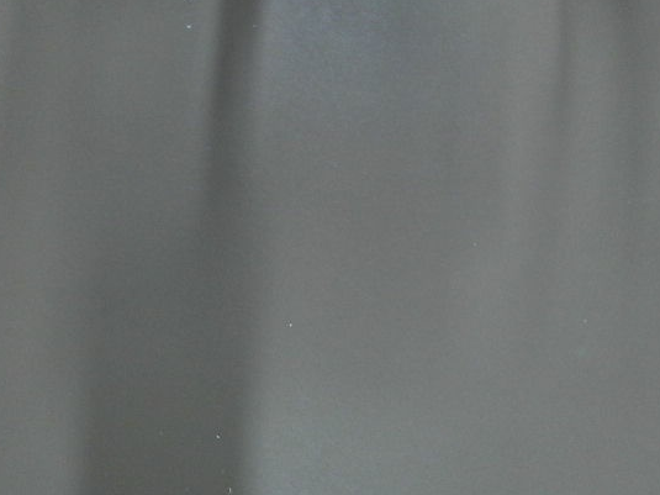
Taking depth into account, point (x=469, y=415) and point (x=5, y=486) are 26.6 cm apart.
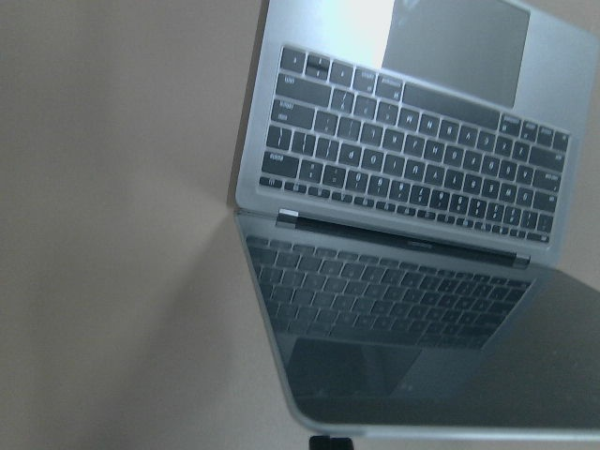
Taking depth into account, point (x=416, y=308) and point (x=564, y=18) are 33.8 cm apart.
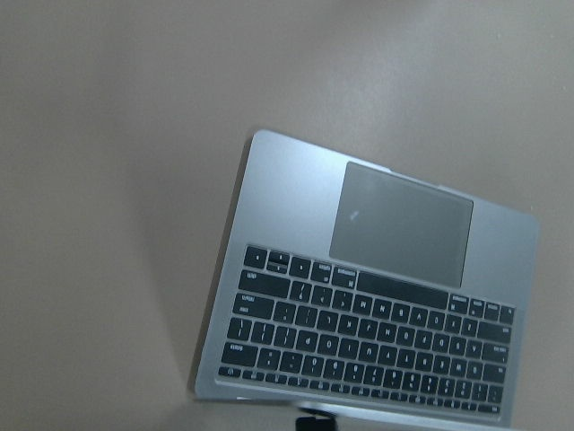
Taking depth into account, point (x=546, y=257) and point (x=563, y=400) are 15.1 cm apart.
